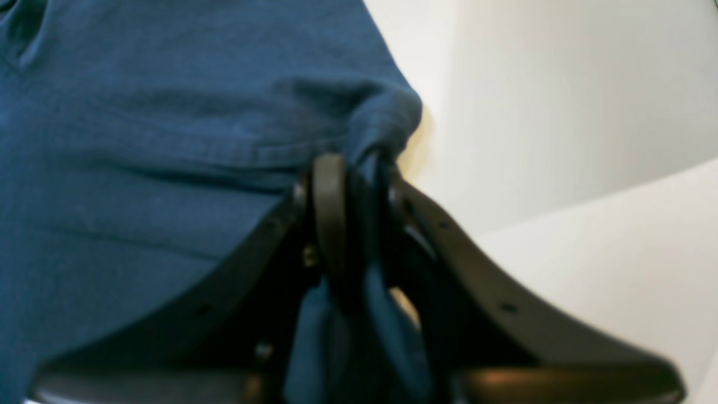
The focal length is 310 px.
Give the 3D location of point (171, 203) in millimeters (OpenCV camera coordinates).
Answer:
(-71, 1, 115)

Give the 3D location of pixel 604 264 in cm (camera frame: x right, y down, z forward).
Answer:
(8.8, 2.2, 11.0)

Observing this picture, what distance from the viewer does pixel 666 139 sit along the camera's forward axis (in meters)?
0.120

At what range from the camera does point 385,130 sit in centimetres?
10.7

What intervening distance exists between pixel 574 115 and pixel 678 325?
8.4 cm

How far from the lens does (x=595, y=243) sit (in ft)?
0.366

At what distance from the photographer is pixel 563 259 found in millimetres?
110

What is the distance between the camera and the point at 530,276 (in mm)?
108

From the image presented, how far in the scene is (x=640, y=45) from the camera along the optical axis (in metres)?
0.128

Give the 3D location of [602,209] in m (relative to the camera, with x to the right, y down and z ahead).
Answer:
(0.091, 0.003, 0.114)

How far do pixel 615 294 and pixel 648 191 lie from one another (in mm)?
42

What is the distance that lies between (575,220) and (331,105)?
101 millimetres

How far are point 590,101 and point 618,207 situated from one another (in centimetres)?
4.4

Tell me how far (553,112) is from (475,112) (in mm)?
31

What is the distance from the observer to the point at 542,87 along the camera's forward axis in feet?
0.405

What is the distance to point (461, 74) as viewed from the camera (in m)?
0.123

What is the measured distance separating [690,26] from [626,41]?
3.3cm

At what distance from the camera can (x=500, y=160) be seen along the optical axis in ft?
0.383
